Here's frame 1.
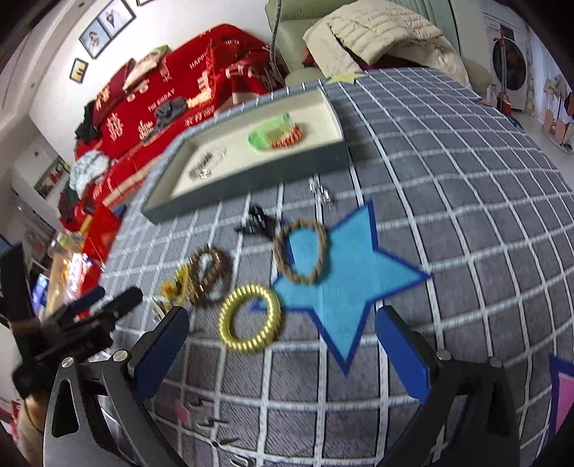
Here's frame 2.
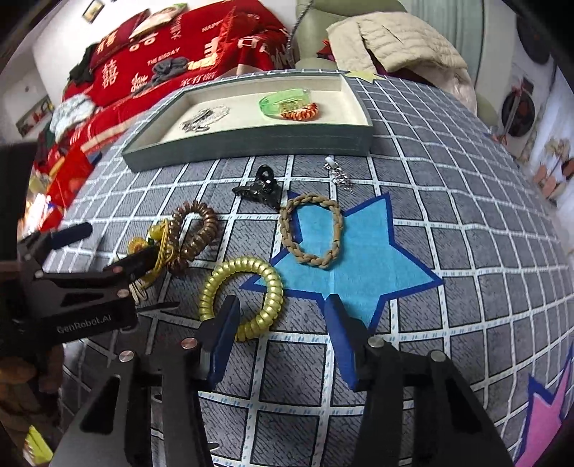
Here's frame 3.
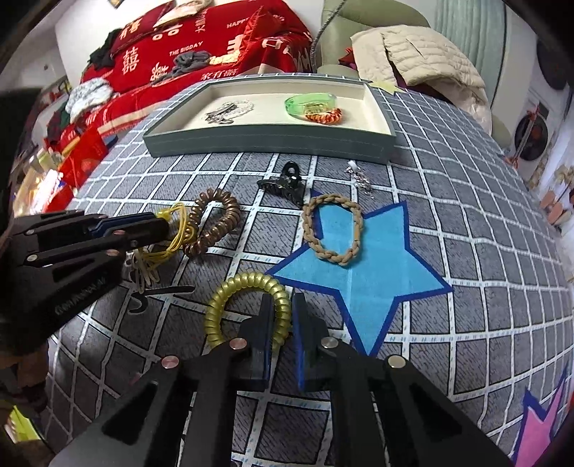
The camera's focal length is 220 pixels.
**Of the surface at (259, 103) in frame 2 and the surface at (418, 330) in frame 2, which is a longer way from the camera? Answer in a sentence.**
The surface at (259, 103) in frame 2 is the more distant one.

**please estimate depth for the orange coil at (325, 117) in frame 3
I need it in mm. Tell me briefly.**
237 mm or so.

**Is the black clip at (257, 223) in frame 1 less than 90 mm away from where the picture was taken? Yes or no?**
no

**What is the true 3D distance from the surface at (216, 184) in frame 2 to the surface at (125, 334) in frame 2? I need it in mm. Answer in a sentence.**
It's about 155 mm.

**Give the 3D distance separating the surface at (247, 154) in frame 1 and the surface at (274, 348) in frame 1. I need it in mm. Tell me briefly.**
About 262 mm apart.

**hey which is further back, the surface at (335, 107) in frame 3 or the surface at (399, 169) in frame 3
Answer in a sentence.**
The surface at (335, 107) in frame 3 is more distant.

